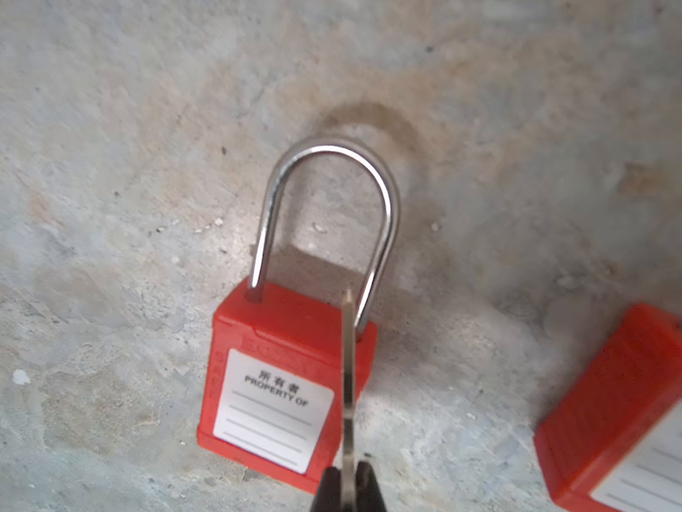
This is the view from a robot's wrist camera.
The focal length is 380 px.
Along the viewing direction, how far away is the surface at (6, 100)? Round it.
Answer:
About 4 inches from the camera.
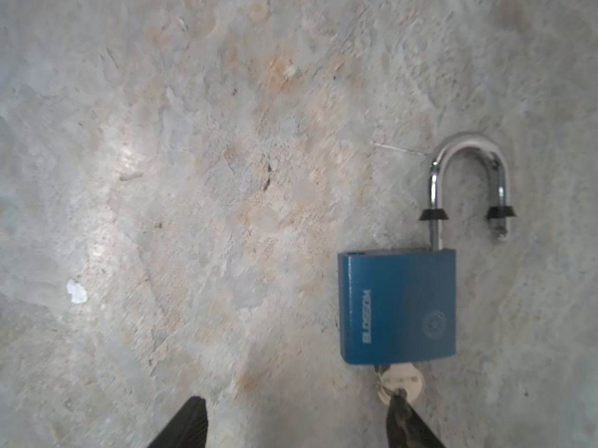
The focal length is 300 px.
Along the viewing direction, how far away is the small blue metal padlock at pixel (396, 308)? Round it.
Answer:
About 4 inches from the camera.
